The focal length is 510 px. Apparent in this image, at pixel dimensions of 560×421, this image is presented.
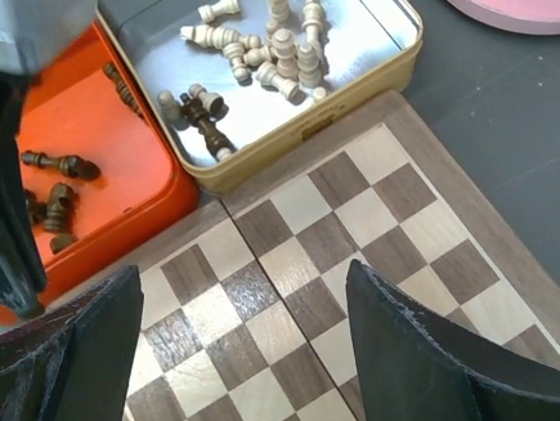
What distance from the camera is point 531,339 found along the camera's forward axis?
0.981 ft

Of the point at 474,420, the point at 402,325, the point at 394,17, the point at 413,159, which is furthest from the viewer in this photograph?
the point at 394,17

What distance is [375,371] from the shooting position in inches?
4.59

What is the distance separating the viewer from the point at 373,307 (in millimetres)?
118

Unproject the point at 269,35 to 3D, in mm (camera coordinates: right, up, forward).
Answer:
(-8, 131, 377)

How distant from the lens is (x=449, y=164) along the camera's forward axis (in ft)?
1.094

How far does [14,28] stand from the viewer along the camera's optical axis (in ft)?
0.359

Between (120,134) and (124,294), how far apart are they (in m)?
0.290

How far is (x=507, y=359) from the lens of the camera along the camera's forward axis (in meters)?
0.083

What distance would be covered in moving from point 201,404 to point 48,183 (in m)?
0.209

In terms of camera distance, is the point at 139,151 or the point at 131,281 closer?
the point at 131,281

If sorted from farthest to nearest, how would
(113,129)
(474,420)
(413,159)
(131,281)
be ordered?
(113,129), (413,159), (131,281), (474,420)

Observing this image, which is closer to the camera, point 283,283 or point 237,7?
point 283,283

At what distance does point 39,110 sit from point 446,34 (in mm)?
328

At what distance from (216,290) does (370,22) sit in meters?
0.234

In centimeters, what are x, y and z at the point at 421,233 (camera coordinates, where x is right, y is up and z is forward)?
(8.9, -1.5, 32.2)

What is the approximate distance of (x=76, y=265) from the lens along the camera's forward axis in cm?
32.7

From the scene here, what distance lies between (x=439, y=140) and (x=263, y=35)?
0.161 m

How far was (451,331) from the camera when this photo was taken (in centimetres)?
9.7

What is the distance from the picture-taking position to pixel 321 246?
0.326 meters

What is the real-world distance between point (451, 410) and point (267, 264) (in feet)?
0.834

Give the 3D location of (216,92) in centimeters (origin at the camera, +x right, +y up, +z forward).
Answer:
(-4.9, 9.2, 38.9)

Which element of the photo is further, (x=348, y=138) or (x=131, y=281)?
(x=348, y=138)
